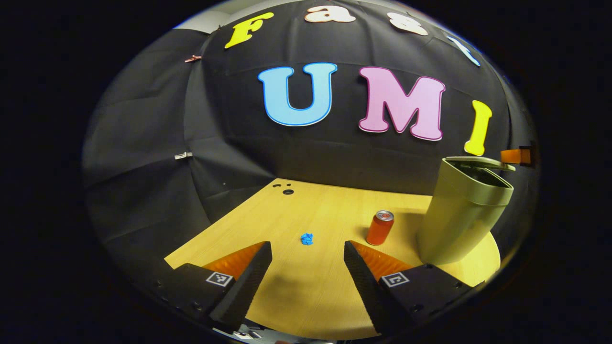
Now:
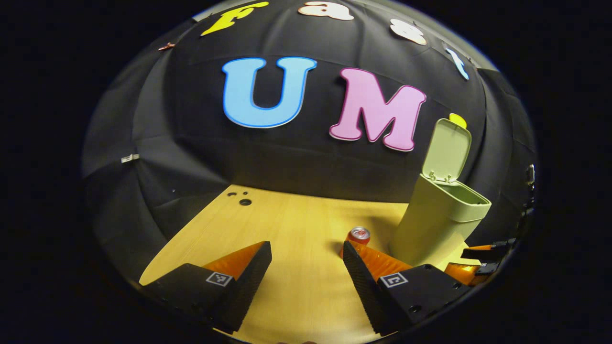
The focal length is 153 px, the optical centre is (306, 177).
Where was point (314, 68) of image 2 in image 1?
[336, 70]
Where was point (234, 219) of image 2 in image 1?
[273, 208]
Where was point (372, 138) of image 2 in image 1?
[399, 129]
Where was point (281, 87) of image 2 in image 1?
[311, 90]
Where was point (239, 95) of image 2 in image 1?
[277, 99]
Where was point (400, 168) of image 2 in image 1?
[432, 158]
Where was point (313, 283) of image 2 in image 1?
[336, 261]
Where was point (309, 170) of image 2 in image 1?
[345, 162]
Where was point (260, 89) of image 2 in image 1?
[294, 93]
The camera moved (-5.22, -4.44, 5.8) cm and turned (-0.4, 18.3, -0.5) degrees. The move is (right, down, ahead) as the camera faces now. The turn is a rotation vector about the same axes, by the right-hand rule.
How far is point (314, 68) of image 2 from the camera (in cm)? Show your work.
Match in image 1: (336, 70)
Lens distortion: too large to triangulate
Depth ≈ 39.1 cm
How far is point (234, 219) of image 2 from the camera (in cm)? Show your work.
Match in image 1: (273, 208)
Lens distortion: too large to triangulate
Depth ≈ 47.2 cm
